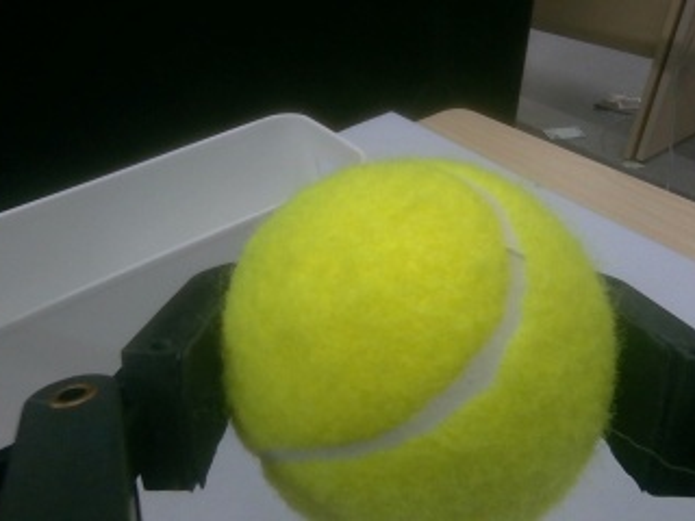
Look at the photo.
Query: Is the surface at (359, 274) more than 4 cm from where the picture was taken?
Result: yes
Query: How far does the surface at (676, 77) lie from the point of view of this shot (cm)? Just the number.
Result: 140.7
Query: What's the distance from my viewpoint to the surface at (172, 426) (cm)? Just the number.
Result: 6.7
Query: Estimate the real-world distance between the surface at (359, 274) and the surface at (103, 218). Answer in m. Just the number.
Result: 0.252
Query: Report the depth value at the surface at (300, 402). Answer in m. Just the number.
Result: 0.066
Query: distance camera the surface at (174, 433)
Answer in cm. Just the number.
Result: 6.8
